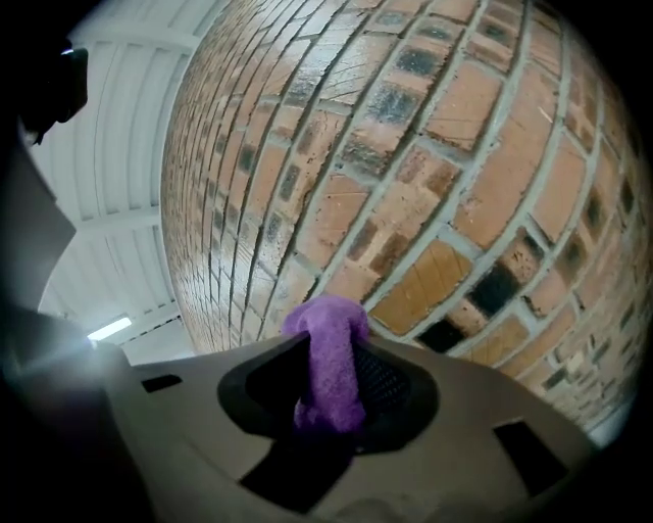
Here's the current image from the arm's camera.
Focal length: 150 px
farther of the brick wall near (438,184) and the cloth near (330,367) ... the brick wall
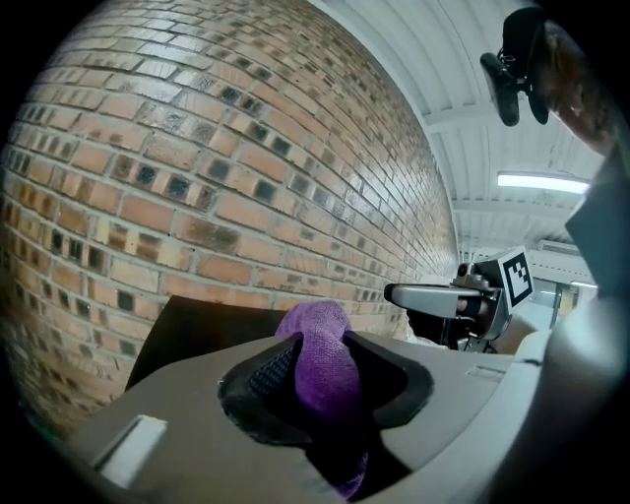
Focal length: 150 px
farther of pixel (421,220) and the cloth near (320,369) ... pixel (421,220)
